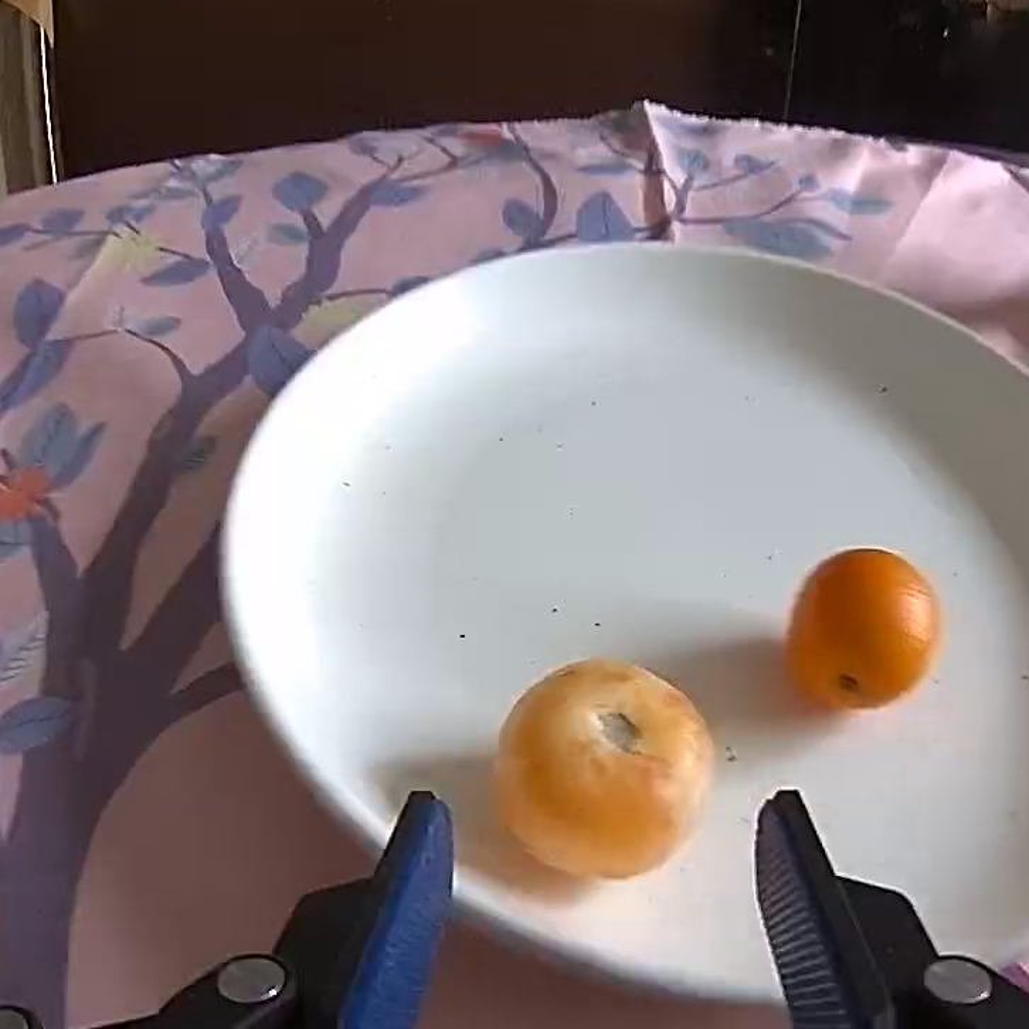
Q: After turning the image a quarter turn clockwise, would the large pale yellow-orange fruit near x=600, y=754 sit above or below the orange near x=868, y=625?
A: above
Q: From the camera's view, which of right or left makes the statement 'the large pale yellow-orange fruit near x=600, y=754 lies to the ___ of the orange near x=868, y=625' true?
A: left
